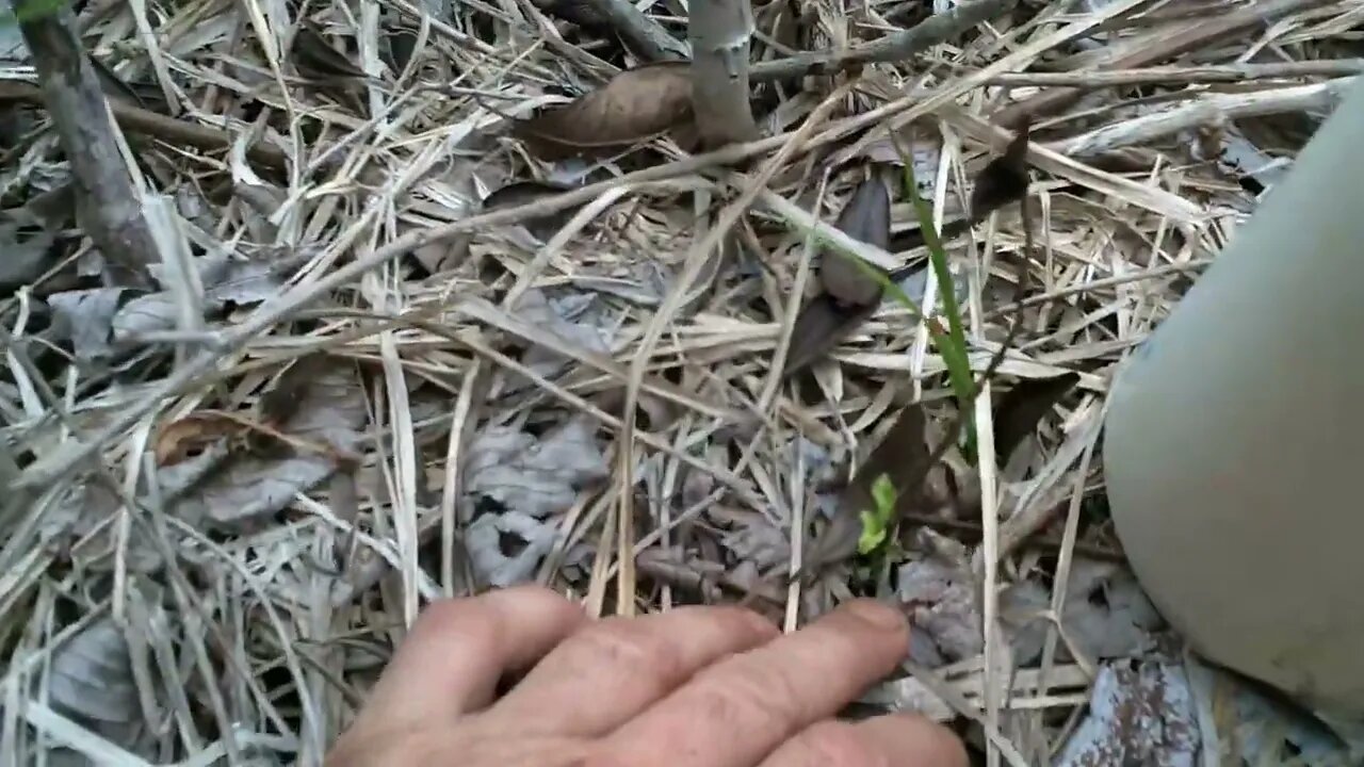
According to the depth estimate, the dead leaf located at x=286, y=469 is 42.7cm from the camera.
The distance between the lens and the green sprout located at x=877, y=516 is 40.9cm.
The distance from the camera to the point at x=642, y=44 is 49.5cm.
